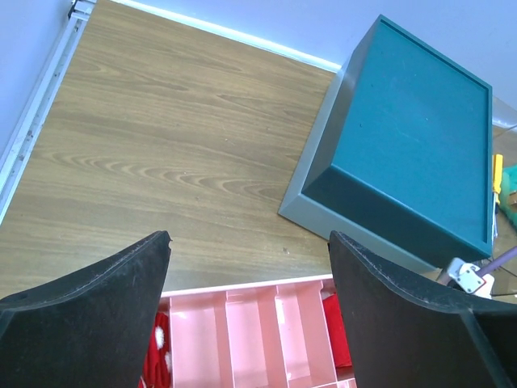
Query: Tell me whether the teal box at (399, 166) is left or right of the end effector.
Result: Right.
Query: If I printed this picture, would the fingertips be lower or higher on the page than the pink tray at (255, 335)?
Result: Higher.
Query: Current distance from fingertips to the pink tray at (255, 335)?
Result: 306 millimetres.
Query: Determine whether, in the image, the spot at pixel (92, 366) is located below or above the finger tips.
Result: Below.
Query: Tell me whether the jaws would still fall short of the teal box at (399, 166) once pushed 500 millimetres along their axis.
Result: No.
